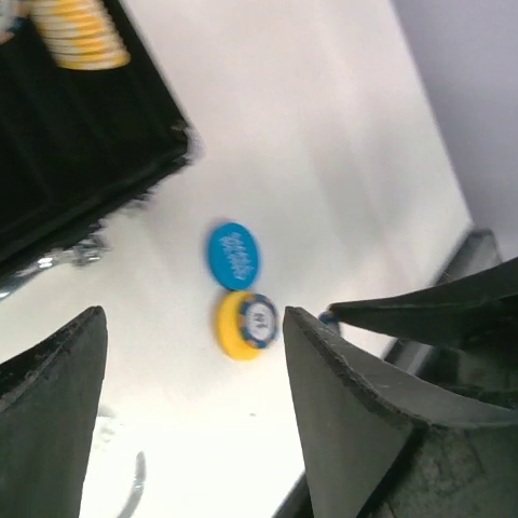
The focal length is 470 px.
- the yellow disc at (233,344) lateral offset: 2.5 cm to the right
- lateral correction for the blue disc at (233,258): 2.6 cm to the right
- fingertip plane to the yellow disc at (233,344): 7.9 cm
